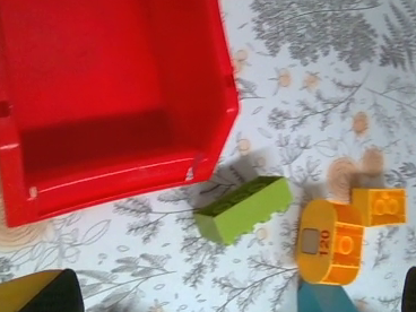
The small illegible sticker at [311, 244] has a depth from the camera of 33.5 cm.
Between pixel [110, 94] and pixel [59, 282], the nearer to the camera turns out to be pixel [59, 282].
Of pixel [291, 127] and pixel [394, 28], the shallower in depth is pixel [291, 127].
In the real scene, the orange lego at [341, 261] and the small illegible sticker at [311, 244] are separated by 2.5 cm, point to point.
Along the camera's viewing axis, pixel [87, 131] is 27.6 cm out.
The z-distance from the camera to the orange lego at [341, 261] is 32.5 cm.
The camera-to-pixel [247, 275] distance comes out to 33.2 cm.
